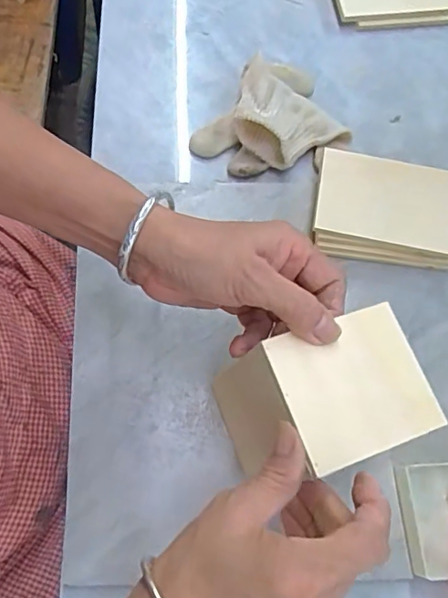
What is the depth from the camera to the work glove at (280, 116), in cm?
45.0
